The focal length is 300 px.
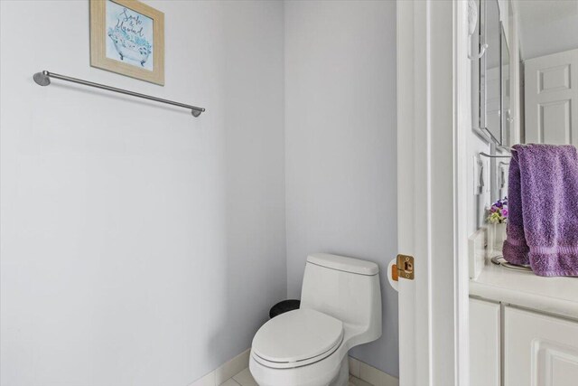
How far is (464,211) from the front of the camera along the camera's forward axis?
28.5 inches

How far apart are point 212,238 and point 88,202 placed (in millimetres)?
588

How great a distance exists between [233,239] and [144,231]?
0.49m

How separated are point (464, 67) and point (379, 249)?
1032mm

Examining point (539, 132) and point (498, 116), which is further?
point (539, 132)

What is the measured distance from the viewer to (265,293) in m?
1.85

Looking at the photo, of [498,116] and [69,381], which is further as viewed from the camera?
[498,116]

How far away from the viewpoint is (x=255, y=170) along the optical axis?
1777mm

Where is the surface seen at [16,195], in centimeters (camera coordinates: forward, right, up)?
(99, -89, -1)

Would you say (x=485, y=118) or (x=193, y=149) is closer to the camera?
(x=485, y=118)

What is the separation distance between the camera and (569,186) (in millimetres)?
992

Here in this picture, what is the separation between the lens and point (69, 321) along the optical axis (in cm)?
110

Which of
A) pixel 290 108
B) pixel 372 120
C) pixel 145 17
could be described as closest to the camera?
pixel 145 17

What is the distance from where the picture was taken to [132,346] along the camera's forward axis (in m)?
1.27

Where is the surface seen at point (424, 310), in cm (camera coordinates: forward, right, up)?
(72, 32, -28)

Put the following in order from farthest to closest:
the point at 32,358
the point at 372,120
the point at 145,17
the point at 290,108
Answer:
1. the point at 290,108
2. the point at 372,120
3. the point at 145,17
4. the point at 32,358

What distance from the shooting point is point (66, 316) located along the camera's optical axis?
109 centimetres

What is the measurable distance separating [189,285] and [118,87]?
0.93 metres

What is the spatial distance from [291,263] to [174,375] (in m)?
0.88

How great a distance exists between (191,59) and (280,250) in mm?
1206

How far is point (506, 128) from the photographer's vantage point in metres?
1.55

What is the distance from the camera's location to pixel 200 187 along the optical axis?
59.3 inches

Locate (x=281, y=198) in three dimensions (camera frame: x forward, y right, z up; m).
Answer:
(1.95, -0.05, -0.04)
